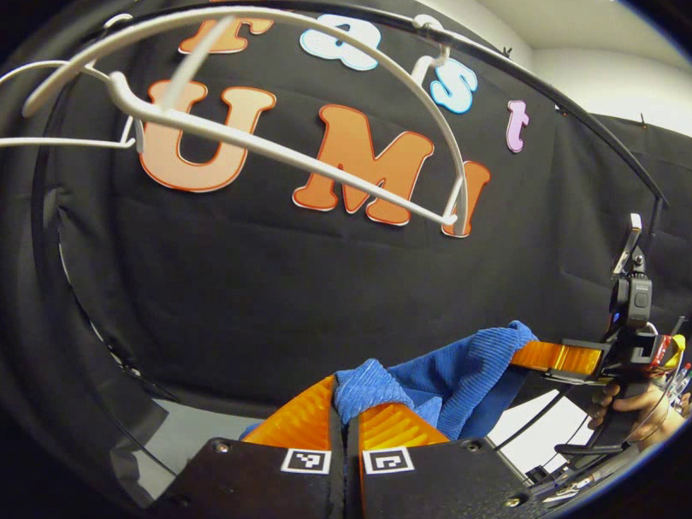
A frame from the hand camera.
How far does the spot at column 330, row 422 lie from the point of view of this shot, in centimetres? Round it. ~9 cm
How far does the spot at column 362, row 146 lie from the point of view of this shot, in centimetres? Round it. ~64 cm
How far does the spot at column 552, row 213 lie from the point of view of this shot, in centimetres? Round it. ~75 cm
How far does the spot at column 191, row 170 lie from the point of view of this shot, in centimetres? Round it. ~52 cm
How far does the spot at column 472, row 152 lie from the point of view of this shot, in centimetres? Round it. ~73 cm
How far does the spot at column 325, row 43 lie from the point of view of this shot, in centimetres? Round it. ~48 cm
